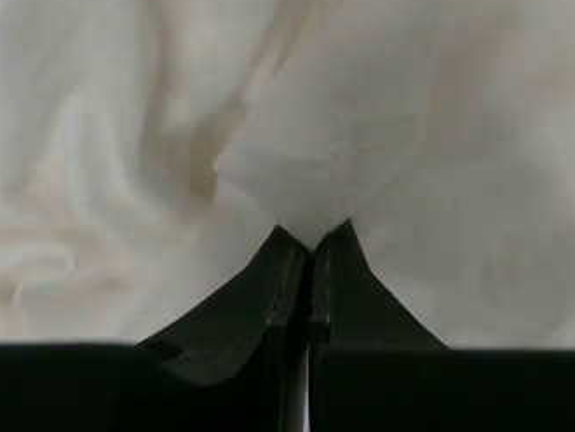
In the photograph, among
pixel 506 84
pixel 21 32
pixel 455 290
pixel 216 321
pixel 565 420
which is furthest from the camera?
pixel 455 290

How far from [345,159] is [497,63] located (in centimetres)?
4.9

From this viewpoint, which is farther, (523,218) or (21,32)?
(523,218)

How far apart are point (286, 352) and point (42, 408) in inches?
1.76

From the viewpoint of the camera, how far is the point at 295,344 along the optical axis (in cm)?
8.0

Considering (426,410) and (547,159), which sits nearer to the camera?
(426,410)

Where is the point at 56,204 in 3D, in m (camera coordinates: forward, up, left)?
(0.190, 0.004, 0.062)

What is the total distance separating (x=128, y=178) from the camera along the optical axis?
0.179m

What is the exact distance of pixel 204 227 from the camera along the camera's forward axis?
191 millimetres

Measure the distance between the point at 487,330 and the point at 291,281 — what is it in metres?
0.120

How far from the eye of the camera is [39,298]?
20.1cm

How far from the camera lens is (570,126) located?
0.597 ft

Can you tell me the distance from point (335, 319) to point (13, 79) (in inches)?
4.46

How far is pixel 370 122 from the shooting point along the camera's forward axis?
16.9 centimetres

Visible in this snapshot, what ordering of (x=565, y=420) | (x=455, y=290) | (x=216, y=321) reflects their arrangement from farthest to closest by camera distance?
1. (x=455, y=290)
2. (x=216, y=321)
3. (x=565, y=420)

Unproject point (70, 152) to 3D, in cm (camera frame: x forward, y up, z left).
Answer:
(17.6, 1.6, 5.4)

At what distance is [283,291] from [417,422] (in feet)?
0.217

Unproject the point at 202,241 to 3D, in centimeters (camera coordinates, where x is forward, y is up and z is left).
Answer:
(19.1, -0.6, 2.3)

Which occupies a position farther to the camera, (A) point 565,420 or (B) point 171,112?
(B) point 171,112

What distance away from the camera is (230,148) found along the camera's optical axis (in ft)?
0.550

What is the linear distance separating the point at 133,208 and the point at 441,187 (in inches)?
3.28

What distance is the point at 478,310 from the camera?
7.95 inches

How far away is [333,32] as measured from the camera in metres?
0.163
